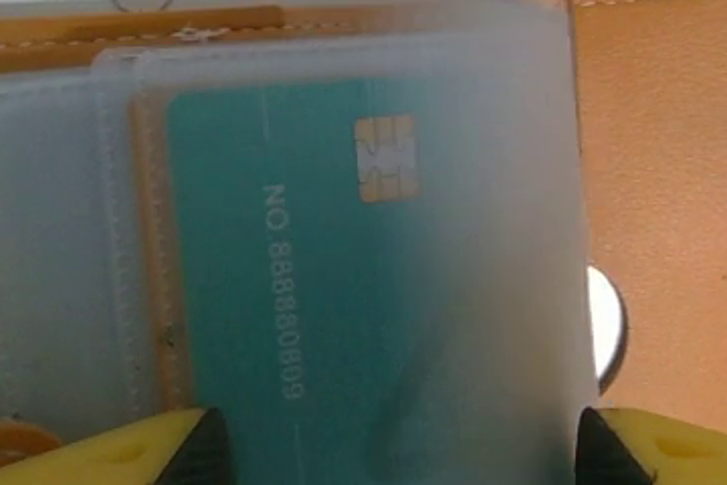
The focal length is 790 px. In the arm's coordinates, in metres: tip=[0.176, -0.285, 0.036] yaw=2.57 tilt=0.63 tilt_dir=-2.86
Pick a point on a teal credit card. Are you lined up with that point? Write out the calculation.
Teal credit card: pixel (326, 233)
Where the gripper would land, going straight down: (403, 446)
Error right in the picture ≈ -0.010 m
Error up in the picture ≈ 0.026 m
Picture right, in the arm's axes = (cos(yaw), sin(yaw)) = (cos(2.57), sin(2.57)) = (-0.841, 0.541)
Picture up, in the arm's axes = (-sin(yaw), cos(yaw)) = (-0.541, -0.841)
Move = error right · picture right + error up · picture up = -0.010 · (-0.841, 0.541) + 0.026 · (-0.541, -0.841) = (-0.006, -0.027) m
Target = tip + move = (0.176, -0.285) + (-0.006, -0.027) = (0.170, -0.312) m
Distance to move = √((-0.006)² + (-0.027)²) = 0.028 m
Lined up (within 0.02 m)? 0.028 ≥ 0.02, so no
